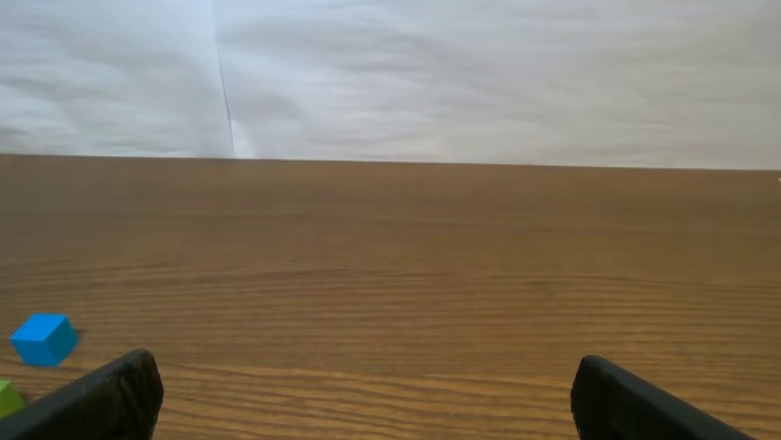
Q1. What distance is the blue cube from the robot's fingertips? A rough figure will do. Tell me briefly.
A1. From the end effector fingertips to the blue cube it is 0.31 m.

